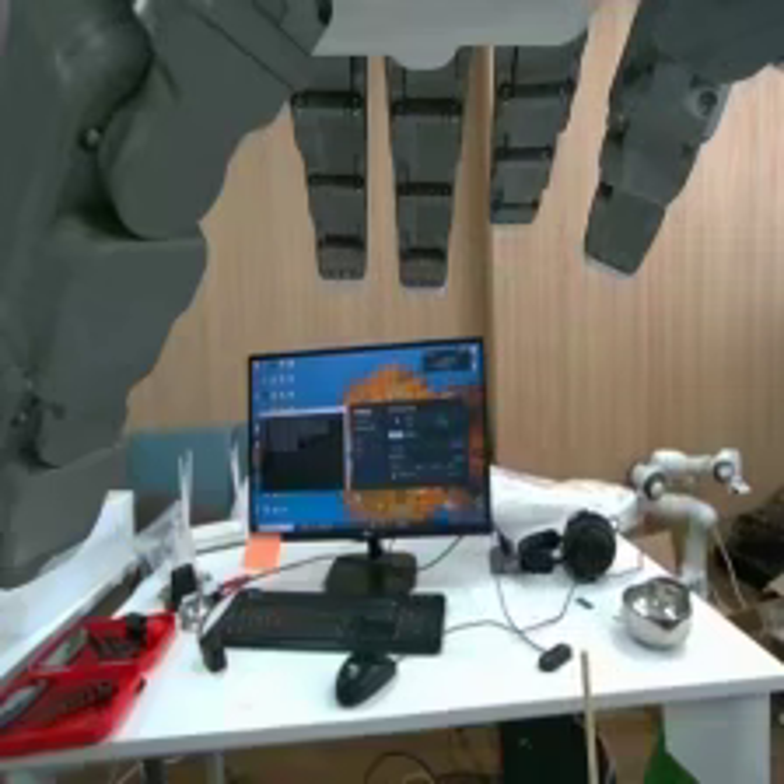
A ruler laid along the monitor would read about 0.543 meters.
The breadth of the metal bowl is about 0.110 meters.
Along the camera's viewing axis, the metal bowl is 0.796 meters out.
